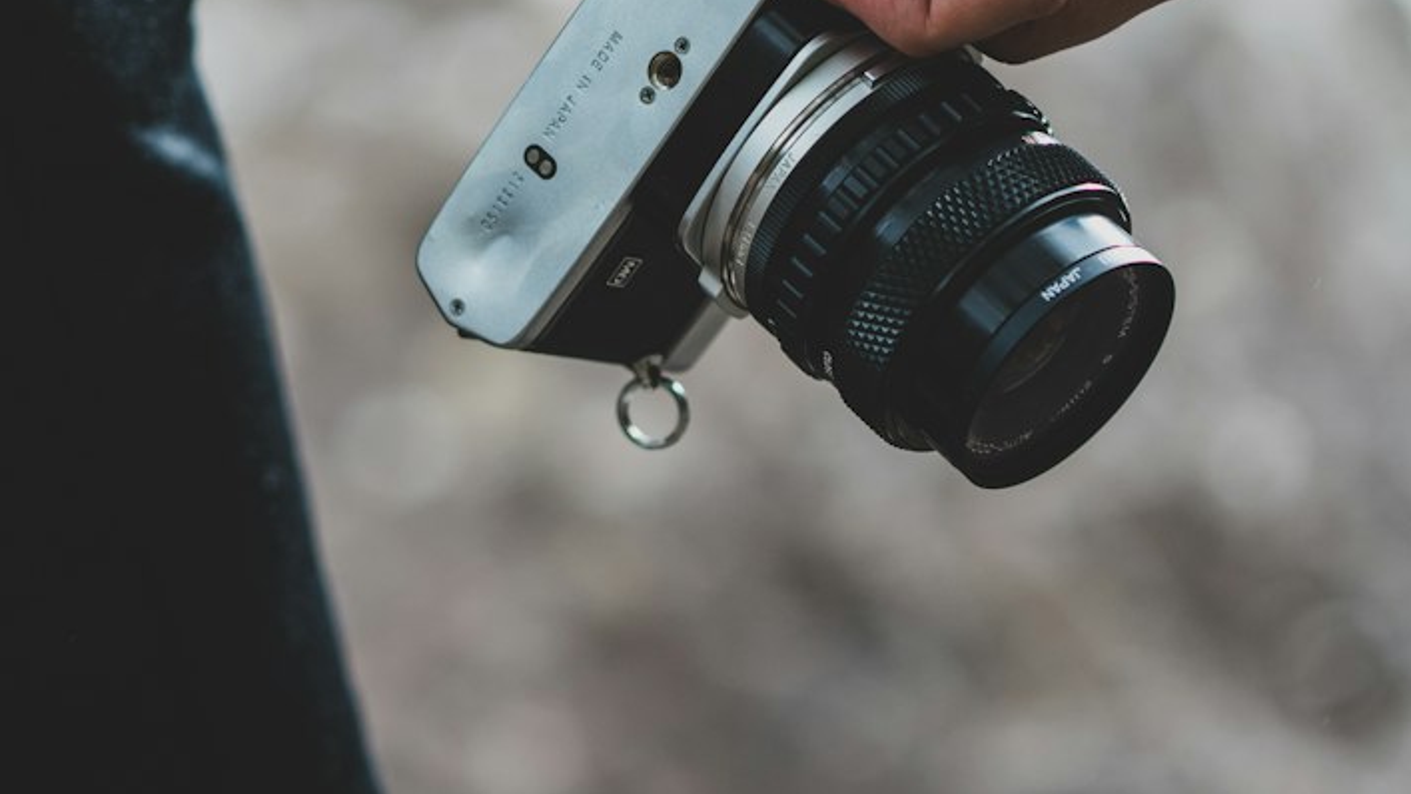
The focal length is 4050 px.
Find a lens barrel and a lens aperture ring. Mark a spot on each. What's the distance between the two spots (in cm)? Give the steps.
Lens barrel: pixel (958, 274), depth ≈ 61.7 cm
Lens aperture ring: pixel (950, 250), depth ≈ 61.7 cm
Offset across the image ≈ 0.4 cm
Depth offset = 61.7 - 61.7 = 0.0 cm
Straight-line distance = sqrt(offset across the image^2 + depth offset^2) = sqrt(0.4^2 + 0.0^2) = 0.4 cm
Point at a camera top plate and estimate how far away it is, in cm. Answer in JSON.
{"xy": [653, 32], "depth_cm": 63.9}
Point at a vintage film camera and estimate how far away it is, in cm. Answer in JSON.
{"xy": [803, 152], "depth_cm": 62.6}
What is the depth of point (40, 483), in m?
0.62
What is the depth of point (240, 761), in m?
0.64
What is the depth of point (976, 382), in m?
0.61
